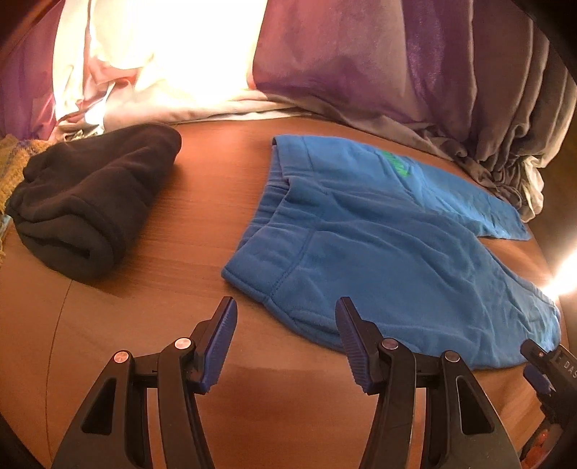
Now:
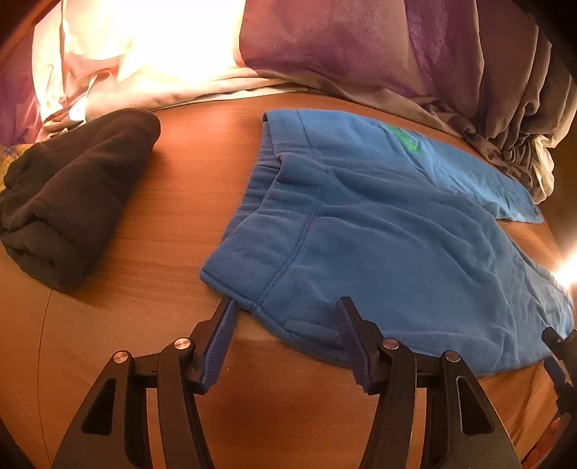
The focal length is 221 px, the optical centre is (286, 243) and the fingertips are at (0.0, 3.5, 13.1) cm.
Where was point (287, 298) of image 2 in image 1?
[293, 292]
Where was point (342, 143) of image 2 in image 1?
[340, 167]
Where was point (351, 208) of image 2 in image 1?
[345, 224]
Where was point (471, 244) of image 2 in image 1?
[449, 256]
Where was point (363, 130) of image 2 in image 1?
[359, 156]
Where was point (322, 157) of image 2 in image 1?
[323, 180]
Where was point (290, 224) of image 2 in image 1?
[295, 235]
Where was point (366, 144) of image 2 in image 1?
[362, 169]
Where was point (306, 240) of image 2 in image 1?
[308, 248]
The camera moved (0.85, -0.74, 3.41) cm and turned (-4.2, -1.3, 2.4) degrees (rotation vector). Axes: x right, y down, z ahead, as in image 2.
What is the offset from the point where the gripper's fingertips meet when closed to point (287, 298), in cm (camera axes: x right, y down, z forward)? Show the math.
Match in image 1: (293, 292)
Lens distortion: small
With the camera's turn undone = (293, 292) rotated by (4.2, 1.3, -2.4) degrees = (300, 275)
Parallax in y = 275 - 298 = -23 px
Pixels from centre = 275 - 243 = 32 px
Depth = (focal length × move down - pixels from centre × move ahead) / parallax = (221 × (-0.74) - 32 × 3.41) / (-23) = (-163.54 - 109.12) / (-23) = -272.66 / (-23) = 11.9 cm
Right of the camera = (x - centre x) × depth / focal length = (287 - 286) × 11.9 / 221 = 0.1 cm
Down from the camera = (y - centre y) × depth / focal length = (298 - 243) × 11.9 / 221 = 3.0 cm
Offset = (right, down, depth) - fingertips = (0.1, 3.0, 11.9) - (0.0, 3.5, 13.1) = (0.1, -0.5, -1.2) cm
Is that point where the fingertips would close? yes
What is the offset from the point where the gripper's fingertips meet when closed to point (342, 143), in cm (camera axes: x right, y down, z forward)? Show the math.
Match in image 1: (340, 167)
Lens distortion: small
With the camera's turn undone = (340, 167) rotated by (4.2, 1.3, -2.4) degrees = (343, 145)
Parallax in y = 145 - 143 = 2 px, too small to triangulate
Estimated depth ≈ 20.3 cm
Right of the camera ≈ 5.7 cm
Down from the camera ≈ -10.2 cm
Offset = (right, down, depth) - fingertips = (5.7, -10.2, 20.3) - (0.0, 3.5, 13.1) = (5.7, -13.7, 7.2) cm
Is that point where the fingertips would close? no
